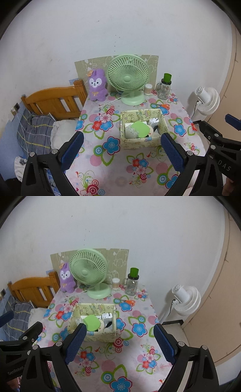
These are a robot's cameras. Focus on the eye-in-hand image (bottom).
Relative to the camera, is the white charger at pixel (107, 316) nearer than the cotton-swab jar at pixel (115, 284)? (yes/no) yes
Relative to the camera, is the white floor fan at pixel (186, 298) nearer than the point at (101, 267)? (yes/no) no
Relative to the camera, is the round green case at pixel (92, 322) nearer than the point at (174, 340)? (yes/no) no
Relative to the camera, is the pale yellow patterned box at pixel (104, 337) nearer than the green desk fan at pixel (90, 272)? (yes/no) yes
Relative to the camera, is the point at (104, 315) nearer than the purple plush at pixel (66, 279)? (yes/no) yes
